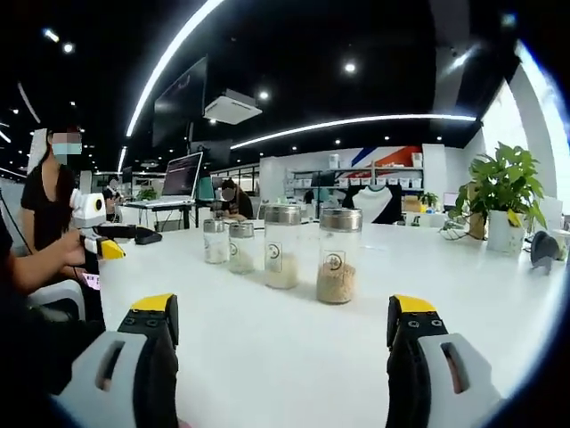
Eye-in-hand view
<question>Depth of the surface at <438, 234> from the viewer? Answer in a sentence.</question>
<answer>The range from the camera to the surface at <438, 234> is 632 millimetres.</answer>
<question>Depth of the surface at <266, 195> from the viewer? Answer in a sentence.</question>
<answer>The range from the camera to the surface at <266, 195> is 5907 millimetres.</answer>
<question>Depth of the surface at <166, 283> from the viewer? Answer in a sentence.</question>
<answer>The range from the camera to the surface at <166, 283> is 239 millimetres.</answer>
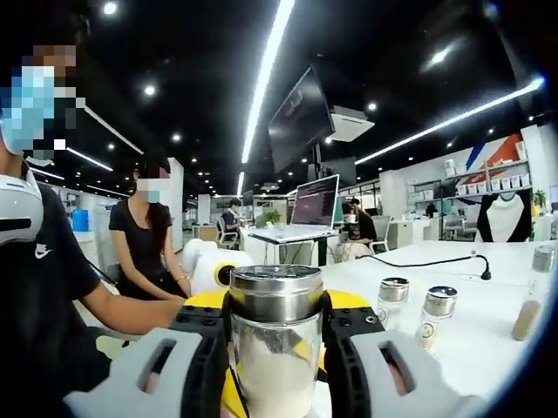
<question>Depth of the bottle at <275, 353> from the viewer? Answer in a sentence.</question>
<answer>The range from the camera to the bottle at <275, 353> is 76 millimetres.</answer>
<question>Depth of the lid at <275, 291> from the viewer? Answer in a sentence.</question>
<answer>The range from the camera to the lid at <275, 291> is 81 millimetres.</answer>
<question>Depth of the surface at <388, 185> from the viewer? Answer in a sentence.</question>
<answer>The range from the camera to the surface at <388, 185> is 5028 millimetres.</answer>
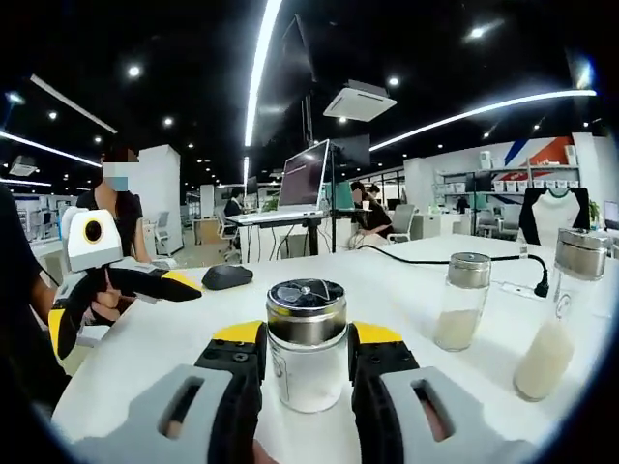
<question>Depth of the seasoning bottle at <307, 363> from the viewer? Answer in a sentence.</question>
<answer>The range from the camera to the seasoning bottle at <307, 363> is 90 millimetres.</answer>
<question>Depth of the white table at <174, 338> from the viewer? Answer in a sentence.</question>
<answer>The range from the camera to the white table at <174, 338> is 170 millimetres.</answer>
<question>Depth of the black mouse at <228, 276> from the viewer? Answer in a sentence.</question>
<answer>The range from the camera to the black mouse at <228, 276> is 341 millimetres.</answer>
